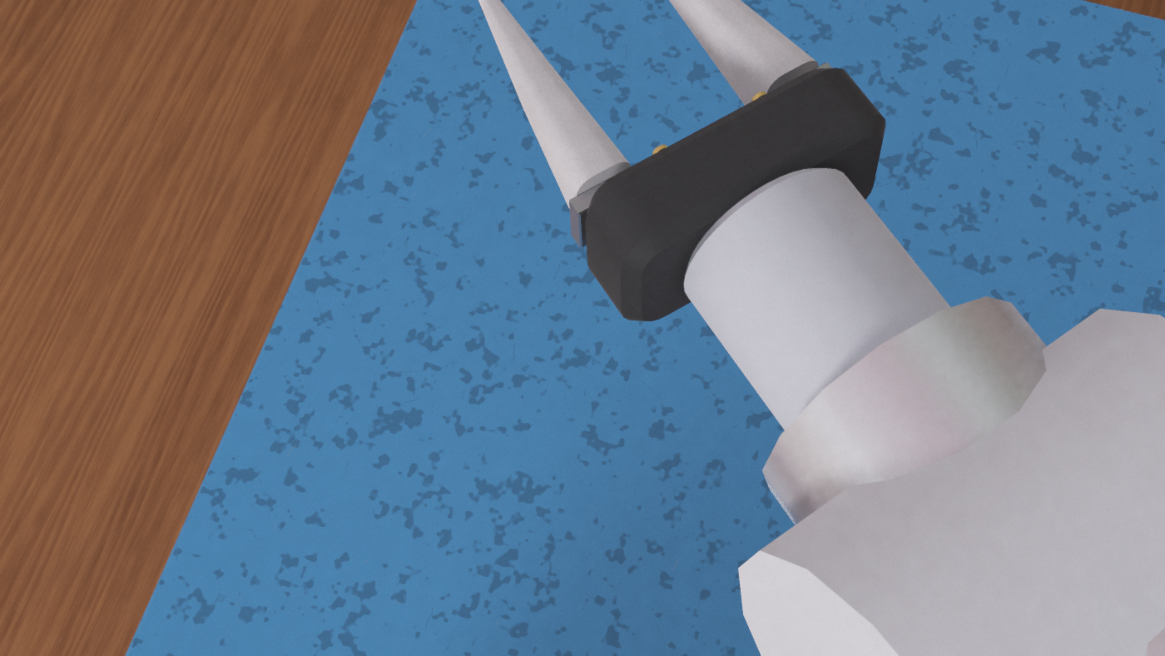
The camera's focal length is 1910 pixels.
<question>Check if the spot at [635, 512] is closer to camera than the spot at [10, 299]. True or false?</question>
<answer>True.</answer>
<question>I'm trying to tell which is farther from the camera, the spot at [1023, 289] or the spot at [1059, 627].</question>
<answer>I think the spot at [1023, 289].</answer>
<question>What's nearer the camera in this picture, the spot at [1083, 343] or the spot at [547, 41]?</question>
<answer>Looks like the spot at [1083, 343].</answer>
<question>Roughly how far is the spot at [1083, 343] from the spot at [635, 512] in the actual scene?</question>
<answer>~37.4 cm</answer>
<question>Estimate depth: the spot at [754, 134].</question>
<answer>Around 54.0 cm.</answer>
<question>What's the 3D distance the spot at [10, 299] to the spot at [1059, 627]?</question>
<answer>I'd say 142.3 cm.</answer>
